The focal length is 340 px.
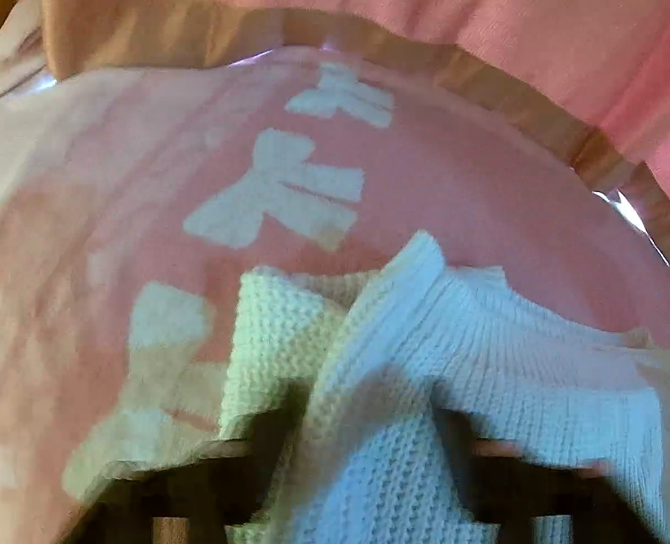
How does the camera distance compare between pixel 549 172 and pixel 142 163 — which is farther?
pixel 549 172

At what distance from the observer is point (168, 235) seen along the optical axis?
166 mm

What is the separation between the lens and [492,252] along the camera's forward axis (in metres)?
0.226

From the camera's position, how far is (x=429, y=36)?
10.12 inches

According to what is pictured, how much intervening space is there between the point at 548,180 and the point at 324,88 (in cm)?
25.7

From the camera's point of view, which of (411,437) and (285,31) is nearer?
(411,437)

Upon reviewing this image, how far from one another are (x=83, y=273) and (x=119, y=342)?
46mm

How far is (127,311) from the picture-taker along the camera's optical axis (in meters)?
0.139

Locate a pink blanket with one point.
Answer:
(58,269)

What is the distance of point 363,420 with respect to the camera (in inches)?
4.35

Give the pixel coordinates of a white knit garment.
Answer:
(501,357)

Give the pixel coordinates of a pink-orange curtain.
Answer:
(528, 20)

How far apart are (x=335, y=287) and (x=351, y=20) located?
0.248 meters

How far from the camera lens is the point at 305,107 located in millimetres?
260

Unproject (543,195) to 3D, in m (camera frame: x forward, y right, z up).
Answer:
(0.293, 0.211, 0.083)

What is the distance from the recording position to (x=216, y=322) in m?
0.149

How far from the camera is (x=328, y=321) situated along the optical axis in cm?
13.3

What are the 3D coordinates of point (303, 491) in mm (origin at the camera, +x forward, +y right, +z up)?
(89, -11, -68)

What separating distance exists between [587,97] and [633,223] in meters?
0.229

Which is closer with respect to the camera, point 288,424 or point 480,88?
point 288,424
